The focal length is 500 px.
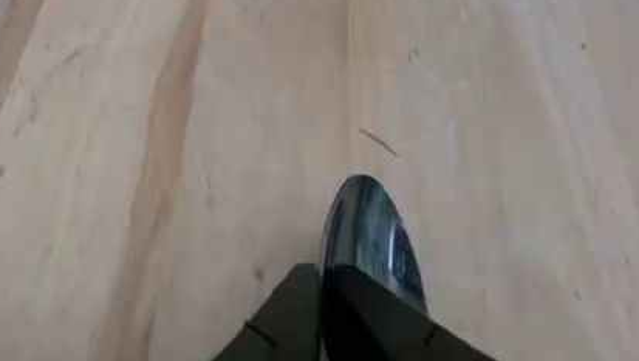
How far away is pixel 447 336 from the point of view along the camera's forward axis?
0.235ft

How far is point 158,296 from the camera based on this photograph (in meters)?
0.10

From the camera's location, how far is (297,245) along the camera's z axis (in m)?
0.12

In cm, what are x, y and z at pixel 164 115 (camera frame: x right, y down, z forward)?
(-3.9, -1.6, 12.3)

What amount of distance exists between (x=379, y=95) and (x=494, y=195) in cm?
4.2

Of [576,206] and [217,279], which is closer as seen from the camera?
[217,279]

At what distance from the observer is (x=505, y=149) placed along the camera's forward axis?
148 millimetres

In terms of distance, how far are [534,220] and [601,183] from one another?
2.9cm

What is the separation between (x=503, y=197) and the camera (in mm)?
140

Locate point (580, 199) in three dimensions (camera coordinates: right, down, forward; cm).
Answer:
(7.3, 0.5, 14.7)

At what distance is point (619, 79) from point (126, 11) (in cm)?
15.9

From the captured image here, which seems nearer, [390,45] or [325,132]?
[325,132]

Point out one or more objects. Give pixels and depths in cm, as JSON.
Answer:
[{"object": "handle", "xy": [362, 261], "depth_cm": 10.6}]

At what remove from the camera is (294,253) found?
11.6cm

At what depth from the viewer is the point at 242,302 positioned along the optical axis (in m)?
0.11

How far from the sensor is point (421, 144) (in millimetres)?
141

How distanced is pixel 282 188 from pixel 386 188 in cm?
2.7

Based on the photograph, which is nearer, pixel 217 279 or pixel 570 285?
pixel 217 279
